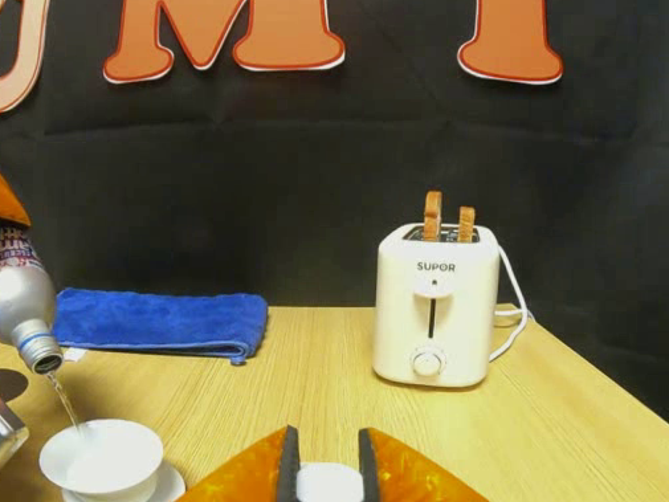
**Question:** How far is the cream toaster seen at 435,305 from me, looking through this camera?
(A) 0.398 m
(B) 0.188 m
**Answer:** (A) 0.398 m

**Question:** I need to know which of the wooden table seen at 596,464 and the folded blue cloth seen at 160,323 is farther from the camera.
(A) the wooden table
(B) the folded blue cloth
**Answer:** (B) the folded blue cloth

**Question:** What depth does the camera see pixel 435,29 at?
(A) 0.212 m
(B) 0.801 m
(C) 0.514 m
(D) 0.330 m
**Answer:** (C) 0.514 m

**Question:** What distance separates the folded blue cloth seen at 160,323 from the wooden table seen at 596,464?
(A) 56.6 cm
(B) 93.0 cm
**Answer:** (A) 56.6 cm

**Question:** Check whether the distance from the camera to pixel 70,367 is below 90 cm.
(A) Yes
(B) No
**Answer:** (A) Yes

